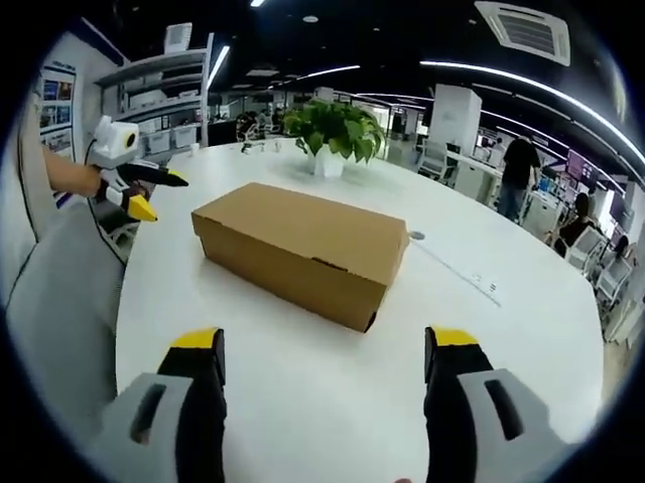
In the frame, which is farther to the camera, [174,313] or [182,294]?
[182,294]

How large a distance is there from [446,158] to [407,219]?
2.914 meters

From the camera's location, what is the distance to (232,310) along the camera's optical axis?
0.250m

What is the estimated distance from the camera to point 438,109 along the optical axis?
414.4 cm

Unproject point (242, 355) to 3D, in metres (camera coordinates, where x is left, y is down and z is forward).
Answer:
(0.090, 0.131, 0.198)

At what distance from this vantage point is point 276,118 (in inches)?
216.89

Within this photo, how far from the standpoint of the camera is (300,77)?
522.6 cm

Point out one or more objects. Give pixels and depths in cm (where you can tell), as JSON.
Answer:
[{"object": "thin white strip", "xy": [457, 273], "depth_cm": 34.5}, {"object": "round white table", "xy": [524, 332]}, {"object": "closed brown cardboard shoe box", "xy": [302, 247], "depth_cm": 23.1}, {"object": "potted green plant", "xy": [333, 131], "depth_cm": 62.9}]

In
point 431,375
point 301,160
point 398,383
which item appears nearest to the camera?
point 431,375

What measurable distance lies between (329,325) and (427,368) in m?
0.183

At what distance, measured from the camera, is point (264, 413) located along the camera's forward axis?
0.146 metres

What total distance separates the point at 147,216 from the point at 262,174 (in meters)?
0.588

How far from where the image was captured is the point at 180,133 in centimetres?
172.3

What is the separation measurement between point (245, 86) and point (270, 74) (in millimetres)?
900

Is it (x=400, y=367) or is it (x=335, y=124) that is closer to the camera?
(x=400, y=367)

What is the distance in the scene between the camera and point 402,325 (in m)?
0.250

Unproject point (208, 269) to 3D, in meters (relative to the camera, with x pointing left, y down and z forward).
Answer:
(0.189, 0.051, 0.310)

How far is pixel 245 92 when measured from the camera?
522.8cm
